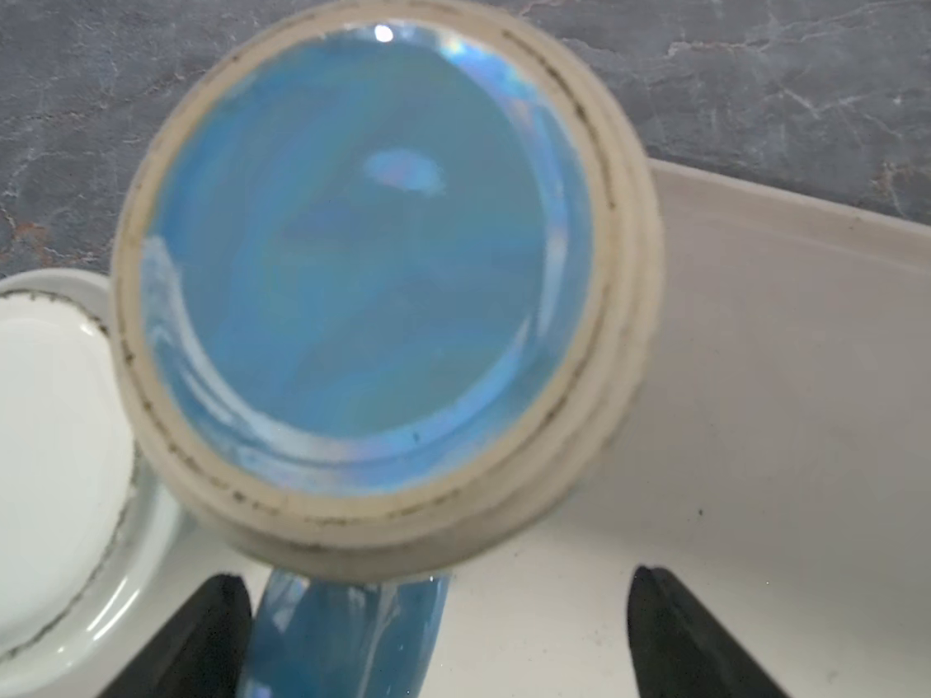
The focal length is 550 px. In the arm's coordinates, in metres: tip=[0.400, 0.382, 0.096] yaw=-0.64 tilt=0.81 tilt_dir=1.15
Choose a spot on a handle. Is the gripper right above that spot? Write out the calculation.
Handle: at (341, 665)
Spot straight below the gripper: (488, 545)
Gap right in the picture ~ -0.009 m
Gap up in the picture ~ -0.005 m
Picture right, in the arm's axes = (cos(yaw), sin(yaw)) = (cos(-0.64), sin(-0.64)) = (0.802, -0.597)
Picture up, in the arm's axes = (-sin(yaw), cos(yaw)) = (0.597, 0.802)
Move = gap right * picture right + gap up * picture up = -0.009 * (0.802, -0.597) + (-0.005) * (0.597, 0.802) = (-0.010, 0.001) m
Goal = tip + move = (0.400, 0.382) + (-0.010, 0.001) = (0.390, 0.383) m
Distance to move = sqrt((-0.010)**2 + 0.001**2) = 0.010 m
Lined up (within 0.02 m)? 0.010 < 0.02, so yes
